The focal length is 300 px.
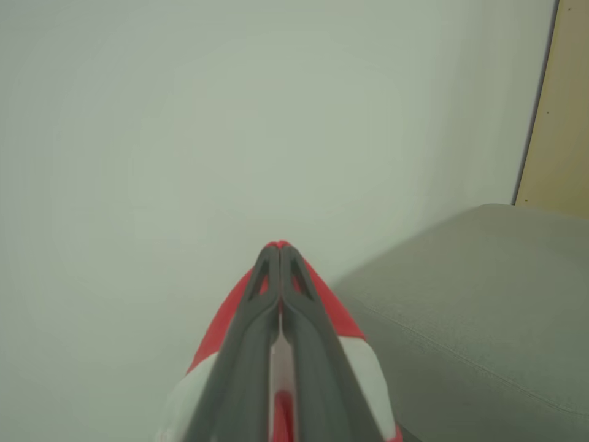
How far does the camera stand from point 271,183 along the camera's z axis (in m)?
0.614

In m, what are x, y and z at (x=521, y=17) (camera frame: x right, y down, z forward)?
(0.997, -0.892, 1.268)

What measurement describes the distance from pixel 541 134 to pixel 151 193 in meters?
1.999

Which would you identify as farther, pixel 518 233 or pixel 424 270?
pixel 518 233

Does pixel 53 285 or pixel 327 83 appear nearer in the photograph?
pixel 53 285

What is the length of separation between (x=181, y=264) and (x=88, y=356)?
20.2cm

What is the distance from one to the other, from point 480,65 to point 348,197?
32.09 inches

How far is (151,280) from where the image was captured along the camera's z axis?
0.502m

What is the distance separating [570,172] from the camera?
1.579 m

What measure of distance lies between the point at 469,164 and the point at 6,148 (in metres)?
1.424

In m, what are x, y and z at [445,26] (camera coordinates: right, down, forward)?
(0.450, -0.580, 0.875)

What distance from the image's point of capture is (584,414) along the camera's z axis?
43.2 cm

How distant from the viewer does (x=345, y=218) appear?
2.638 ft

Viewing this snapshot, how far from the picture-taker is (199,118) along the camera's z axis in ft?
1.571

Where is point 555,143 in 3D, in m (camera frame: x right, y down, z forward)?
(1.392, -0.414, 1.587)

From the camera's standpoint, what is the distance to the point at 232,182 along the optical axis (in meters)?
0.553

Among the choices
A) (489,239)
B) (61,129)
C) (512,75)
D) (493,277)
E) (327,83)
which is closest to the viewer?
(61,129)

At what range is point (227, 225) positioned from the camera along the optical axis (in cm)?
57.4

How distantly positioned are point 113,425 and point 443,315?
65.4 centimetres

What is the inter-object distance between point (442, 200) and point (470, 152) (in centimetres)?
25.1

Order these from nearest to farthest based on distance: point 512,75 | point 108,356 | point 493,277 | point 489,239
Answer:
1. point 108,356
2. point 493,277
3. point 489,239
4. point 512,75

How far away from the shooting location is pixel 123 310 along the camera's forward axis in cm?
48.5
